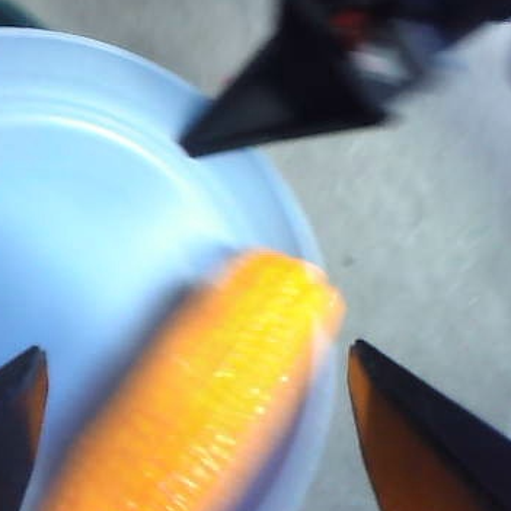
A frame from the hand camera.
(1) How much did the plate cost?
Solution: Can't tell from the photo
(2) Say the move that gets the fingers lined up with the corn @ (206, 434).
Solution: Move 0.001 meters right and 0.081 meters down.
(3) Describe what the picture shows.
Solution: A blurry yellow-orange ear of corn rests on a light blue plate on a grey surface, with dark pointed gripper fingers around the edges.
(4) The corn @ (206, 434) — how far ahead of the fingertips along the approach axis?
Solution: Approximately 0.078 meters.
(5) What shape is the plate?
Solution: Round
